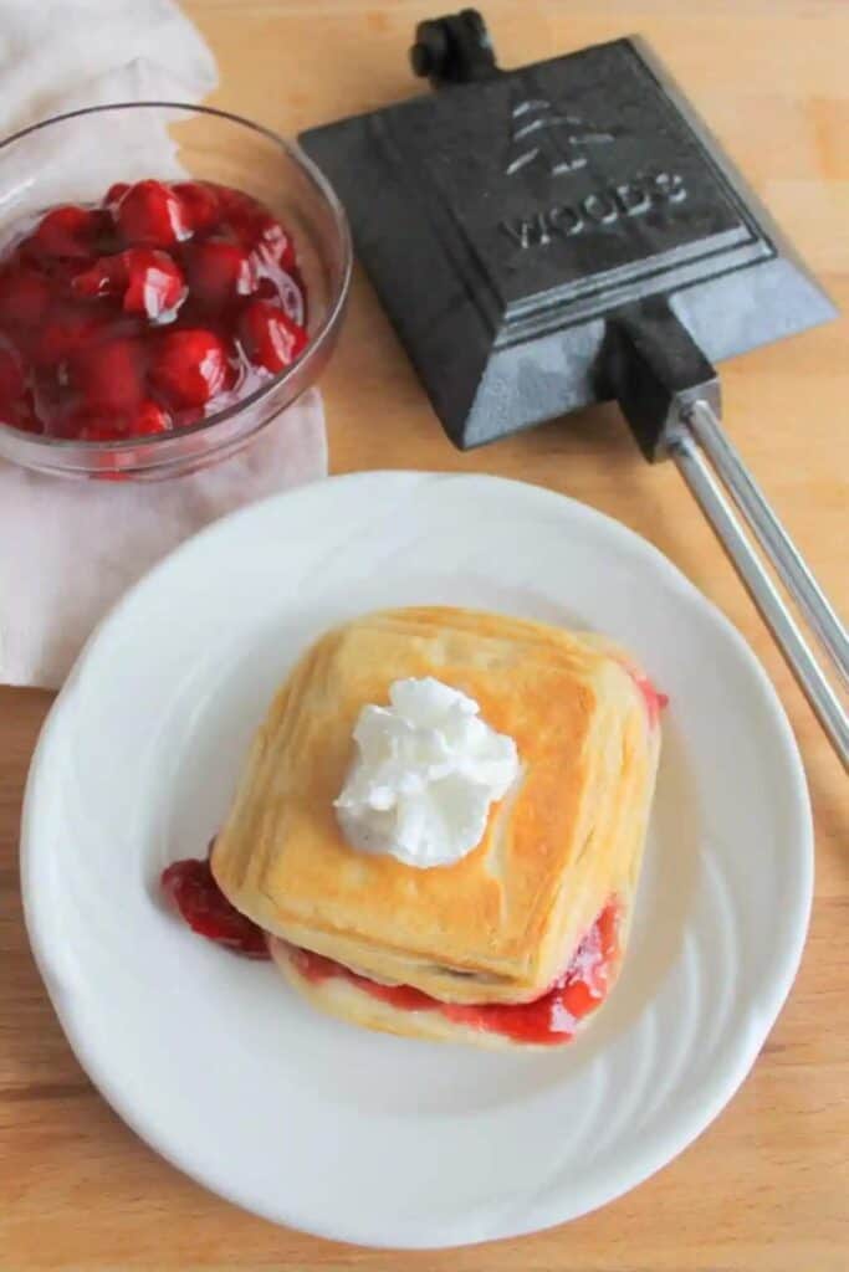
Relative to the camera, the plate rim at pixel (661, 1143) sits at a depth of 49.5 centimetres.
The distance from the camera to the whipped cream dollop is 48.9 centimetres.
The red cherry at pixel (136, 281) is more remote from the camera than the golden brown crust at pixel (522, 840) by 7.9 centimetres.
The vector from pixel (464, 372) to the white plate at pixel (335, 1077) has a length of 20.0 centimetres.
Measured from the camera, the white plate is 51.1 centimetres away.
